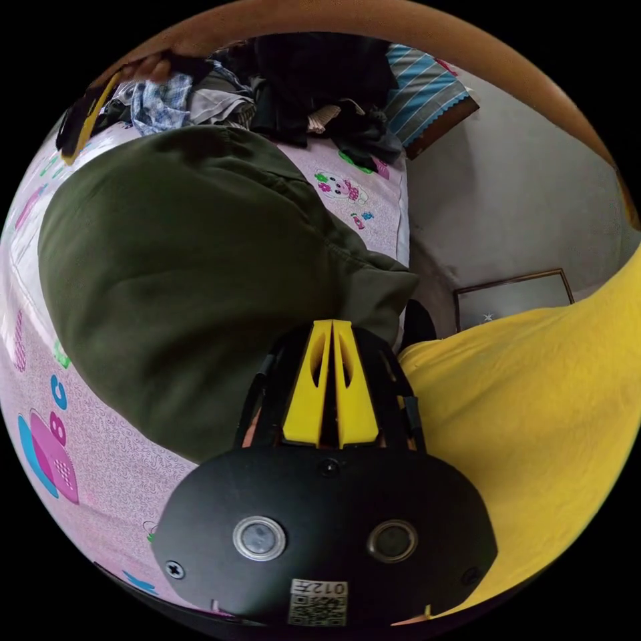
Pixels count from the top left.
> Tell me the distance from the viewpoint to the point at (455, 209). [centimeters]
144.0cm
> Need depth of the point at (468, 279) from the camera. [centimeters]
215.1cm
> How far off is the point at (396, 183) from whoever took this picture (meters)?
0.572m
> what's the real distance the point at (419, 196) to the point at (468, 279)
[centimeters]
141.6cm
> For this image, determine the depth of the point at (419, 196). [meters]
1.521m
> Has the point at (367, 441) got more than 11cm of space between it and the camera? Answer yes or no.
No
